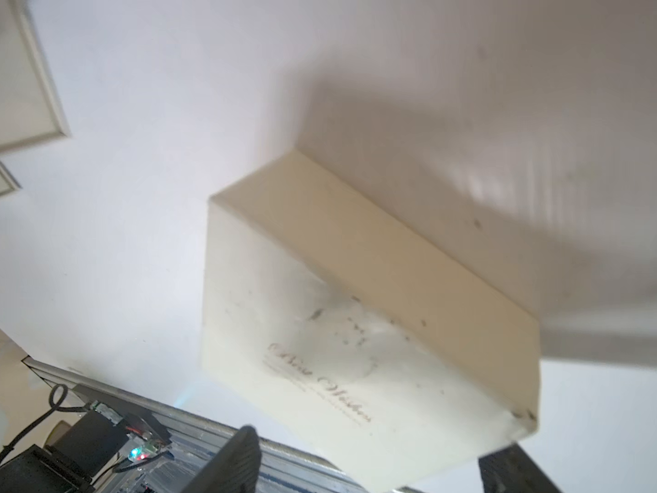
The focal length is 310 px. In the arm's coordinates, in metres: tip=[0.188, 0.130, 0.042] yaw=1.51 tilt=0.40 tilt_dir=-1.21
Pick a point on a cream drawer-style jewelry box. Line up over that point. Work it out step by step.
Cream drawer-style jewelry box: at (344, 332)
Spot straight below the gripper: (366, 429)
Gap right in the image ≈ -0.006 m
Gap up in the image ≈ 0.039 m
Image right, in the arm's axes = (cos(yaw), sin(yaw)) = (cos(1.51), sin(1.51)) = (0.061, 0.998)
Image up, in the arm's axes = (-sin(yaw), cos(yaw)) = (-0.998, 0.061)
Move = gap right * image right + gap up * image up = -0.006 * (0.061, 0.998) + 0.039 * (-0.998, 0.061) = (-0.039, -0.004) m
Target = tip + move = (0.188, 0.130) + (-0.039, -0.004) = (0.149, 0.126) m
Distance to move = sqrt((-0.039)^2 + (-0.004)^2) = 0.039 m
Lined up before the move (within 0.02 m)? 0.039 >= 0.02, so no
